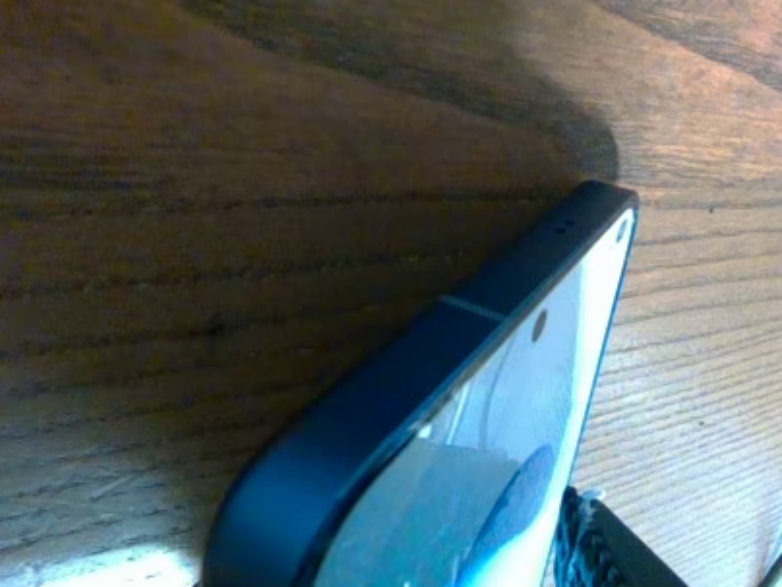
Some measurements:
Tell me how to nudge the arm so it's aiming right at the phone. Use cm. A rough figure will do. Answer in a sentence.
You point straight at the phone after moving 0 centimetres to the left and 3 centimetres up.
